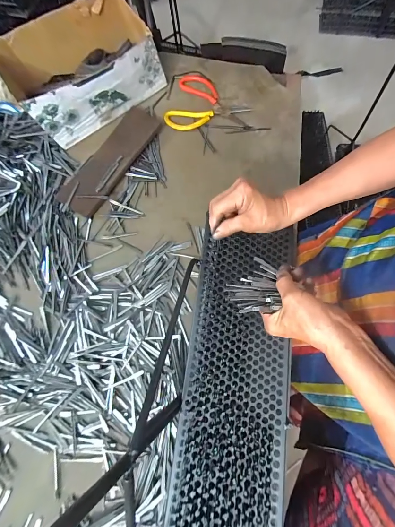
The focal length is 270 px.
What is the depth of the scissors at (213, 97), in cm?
59.9
